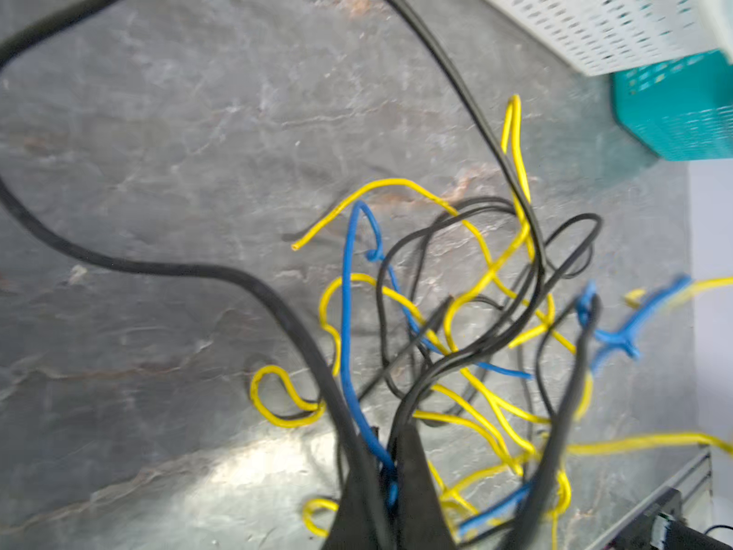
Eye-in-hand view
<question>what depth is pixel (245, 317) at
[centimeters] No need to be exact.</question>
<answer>13 cm</answer>
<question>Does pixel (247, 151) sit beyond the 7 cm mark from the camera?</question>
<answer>yep</answer>
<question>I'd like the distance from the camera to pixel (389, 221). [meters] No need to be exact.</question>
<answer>0.17 m</answer>
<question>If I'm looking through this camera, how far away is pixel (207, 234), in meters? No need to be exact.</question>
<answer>0.13 m</answer>
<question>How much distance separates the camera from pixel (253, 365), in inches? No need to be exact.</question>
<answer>5 in</answer>
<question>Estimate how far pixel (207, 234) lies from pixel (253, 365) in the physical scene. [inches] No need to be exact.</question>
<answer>2 in</answer>
